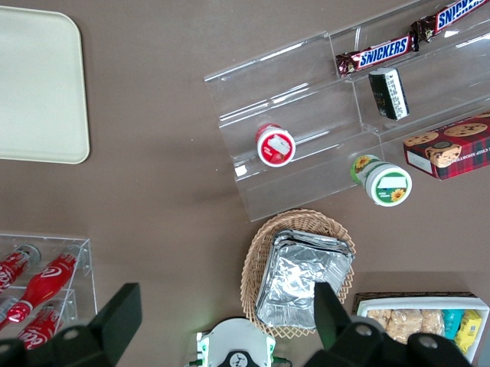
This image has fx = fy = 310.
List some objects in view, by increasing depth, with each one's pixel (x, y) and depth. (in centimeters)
- white plastic jar: [387, 184]; 37.8 cm
- white plastic jar: [276, 146]; 41.4 cm
- small black box: [387, 86]; 42.0 cm
- chocolate bar: [352, 62]; 47.1 cm
- foil-wrapped package: [297, 260]; 56.5 cm
- clear plastic tray: [333, 120]; 57.4 cm
- round wicker basket: [310, 221]; 61.9 cm

